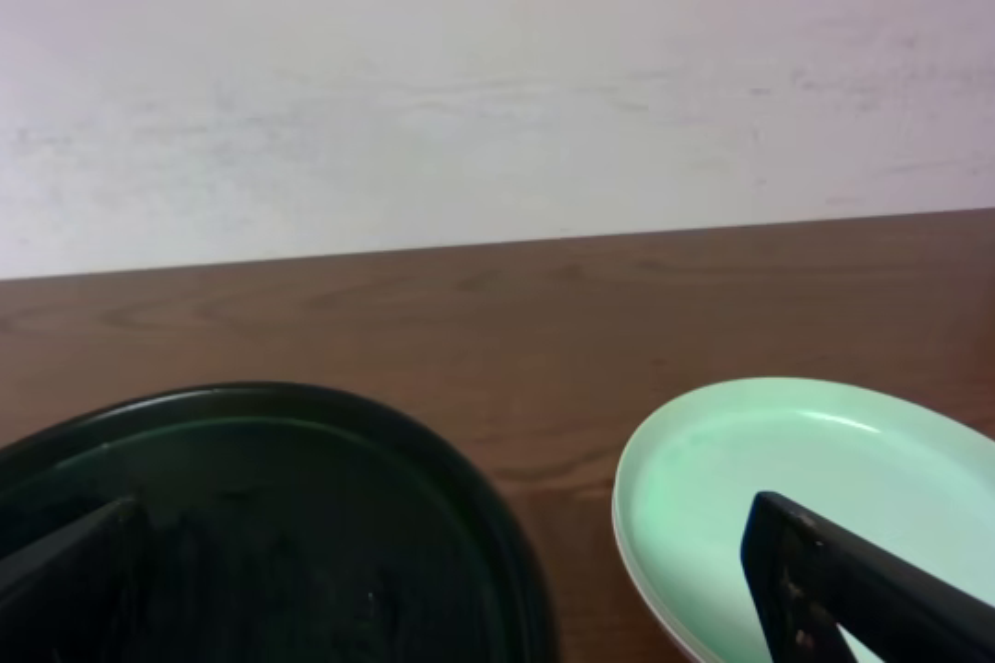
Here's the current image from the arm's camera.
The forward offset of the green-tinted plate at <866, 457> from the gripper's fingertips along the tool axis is 18.0 centimeters.
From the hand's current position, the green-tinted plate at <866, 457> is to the right.
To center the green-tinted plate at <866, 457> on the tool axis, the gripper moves 22.0 centimeters to the right and 11.6 centimeters down.
